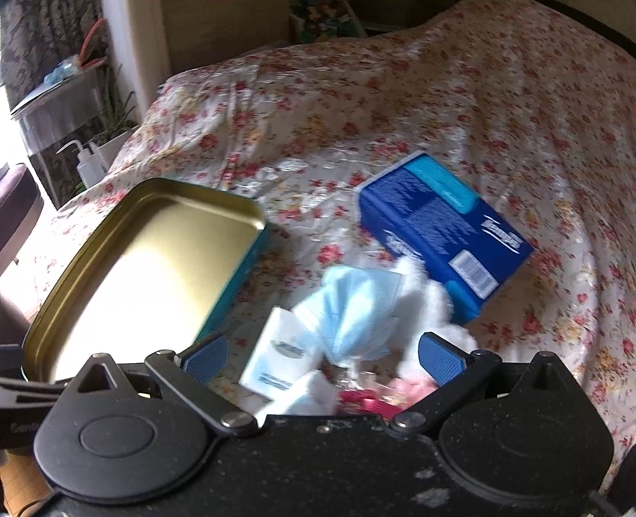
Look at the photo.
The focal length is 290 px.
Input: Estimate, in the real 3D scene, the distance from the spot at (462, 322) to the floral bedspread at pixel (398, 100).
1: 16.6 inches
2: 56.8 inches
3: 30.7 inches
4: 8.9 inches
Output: 1
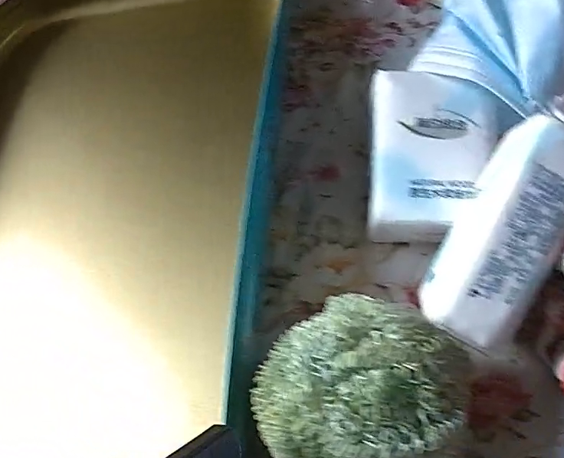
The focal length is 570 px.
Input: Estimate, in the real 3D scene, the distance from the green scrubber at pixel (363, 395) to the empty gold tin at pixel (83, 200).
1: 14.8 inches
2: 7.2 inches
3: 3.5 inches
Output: 2
